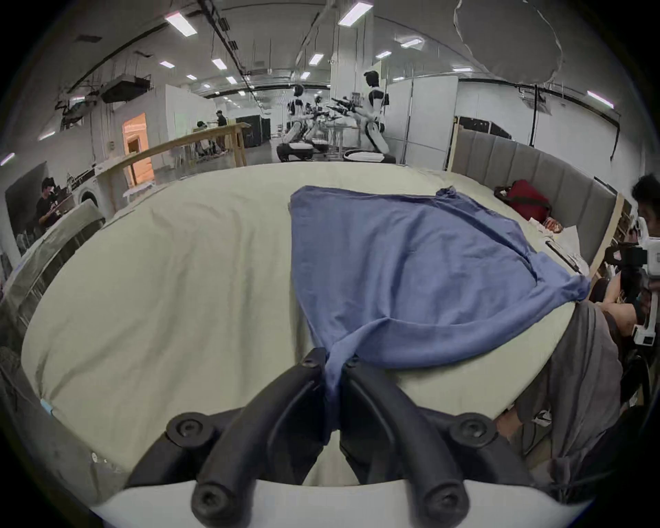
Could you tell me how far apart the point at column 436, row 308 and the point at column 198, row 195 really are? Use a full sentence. A string stretched from the point at column 436, row 308 to the point at column 198, row 195 would measure 686 millimetres.
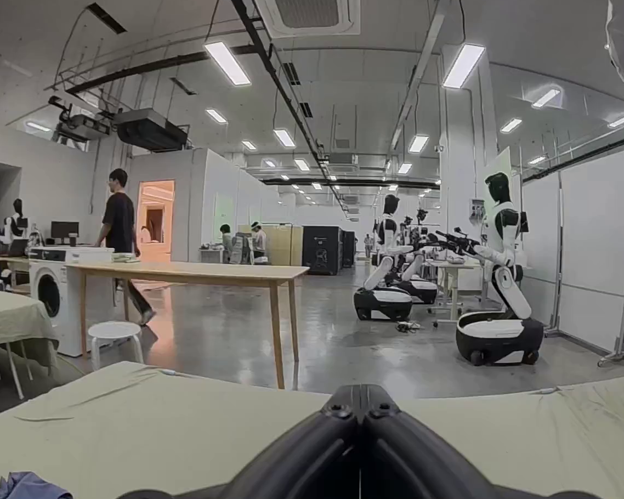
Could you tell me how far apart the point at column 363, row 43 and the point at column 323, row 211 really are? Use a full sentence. A string stretched from the point at column 363, row 43 to the point at column 323, row 211 would measure 4334 millimetres.
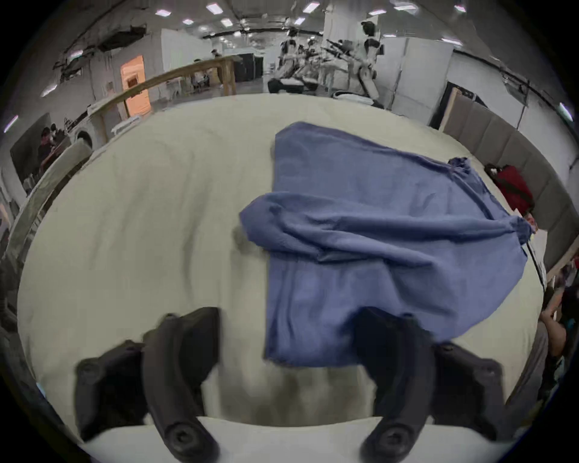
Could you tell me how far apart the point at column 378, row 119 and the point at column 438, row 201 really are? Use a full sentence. A string stretched from the point at column 378, row 119 to the point at column 438, row 201 would measure 437 millimetres.
